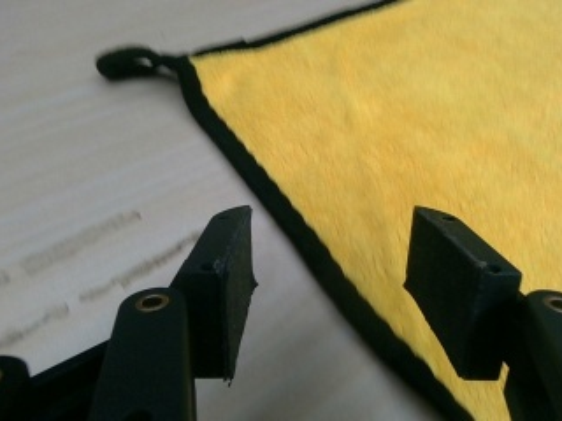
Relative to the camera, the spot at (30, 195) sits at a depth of 167 millimetres.
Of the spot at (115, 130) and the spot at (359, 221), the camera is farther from the spot at (115, 130).
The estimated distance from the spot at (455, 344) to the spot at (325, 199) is 99 millimetres.
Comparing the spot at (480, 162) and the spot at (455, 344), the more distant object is the spot at (480, 162).
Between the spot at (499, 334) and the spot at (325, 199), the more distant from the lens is the spot at (325, 199).
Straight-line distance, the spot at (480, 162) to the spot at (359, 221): 71 millimetres.
